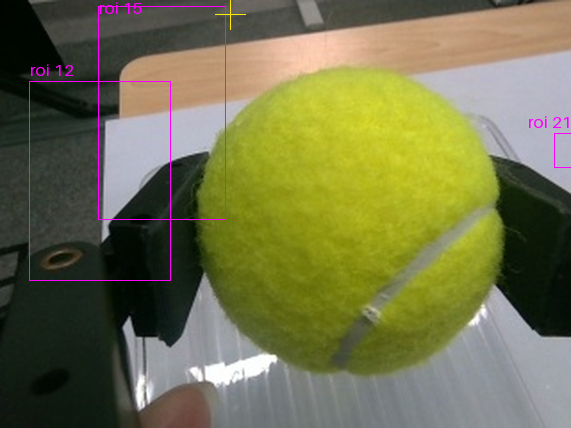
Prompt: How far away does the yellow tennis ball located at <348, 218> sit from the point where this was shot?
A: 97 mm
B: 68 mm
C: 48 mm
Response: B

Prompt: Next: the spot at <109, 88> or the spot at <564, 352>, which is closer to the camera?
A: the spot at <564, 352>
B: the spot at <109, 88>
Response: A

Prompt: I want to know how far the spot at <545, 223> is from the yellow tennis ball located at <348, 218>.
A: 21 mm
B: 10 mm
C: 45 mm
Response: C

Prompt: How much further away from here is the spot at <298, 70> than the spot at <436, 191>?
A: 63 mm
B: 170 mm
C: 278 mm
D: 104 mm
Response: C

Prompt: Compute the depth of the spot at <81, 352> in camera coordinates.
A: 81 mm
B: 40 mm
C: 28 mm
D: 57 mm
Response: D

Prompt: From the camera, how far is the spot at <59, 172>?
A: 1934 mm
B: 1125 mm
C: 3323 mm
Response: B

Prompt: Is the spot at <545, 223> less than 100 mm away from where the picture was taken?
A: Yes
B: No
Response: A

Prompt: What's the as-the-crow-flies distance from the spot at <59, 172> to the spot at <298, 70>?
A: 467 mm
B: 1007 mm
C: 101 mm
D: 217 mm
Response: B

